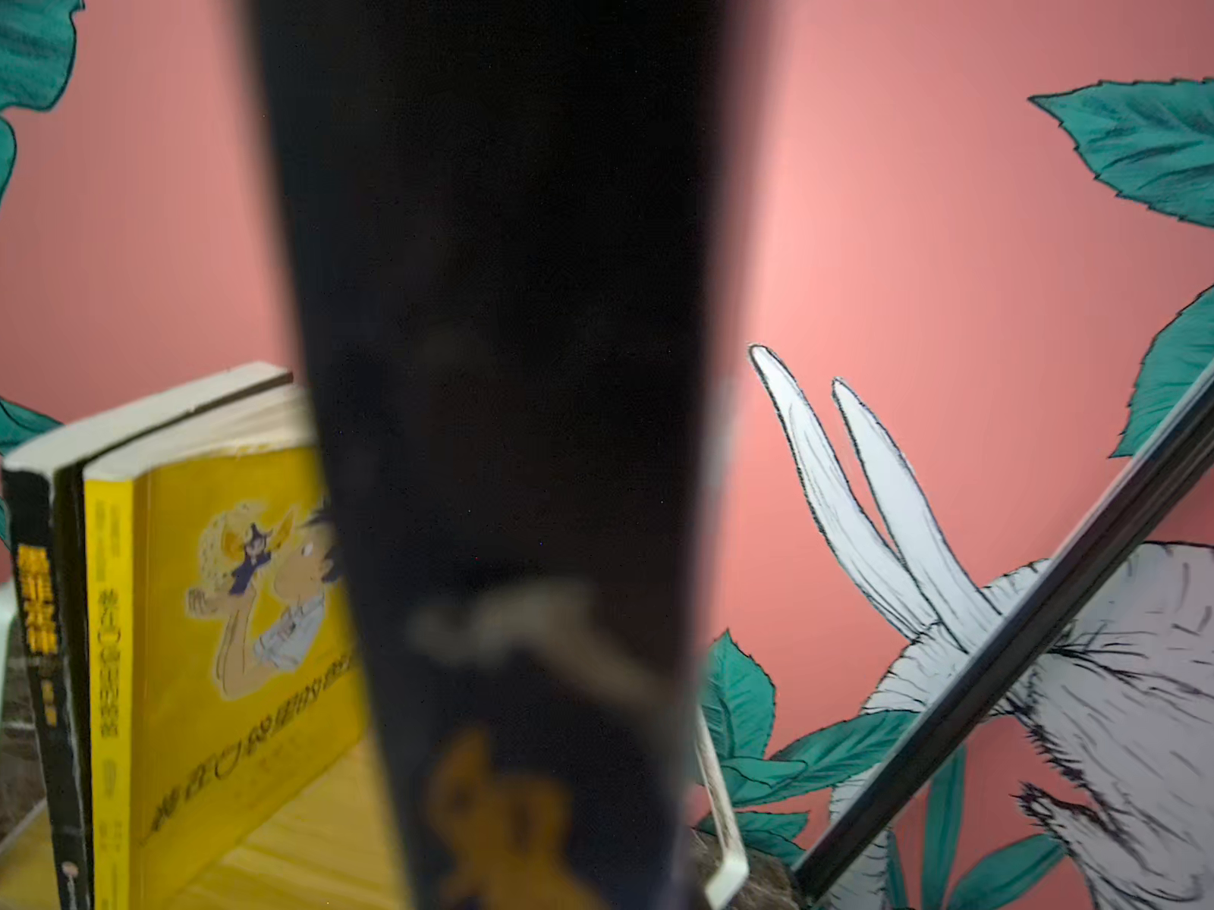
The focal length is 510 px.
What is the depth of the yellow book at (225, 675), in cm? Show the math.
Real span: about 21.4 cm
Endpoints: (218, 408), (231, 846)
Span in pixels = sqrt((231 - 218)^2 + (846 - 408)^2) = 438 px
Distance = focal length * real span / span in pixels = 510 * 21.4 / 438 = 24.9 cm
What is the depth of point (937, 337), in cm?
50.5
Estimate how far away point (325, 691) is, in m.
0.296
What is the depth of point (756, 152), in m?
0.454
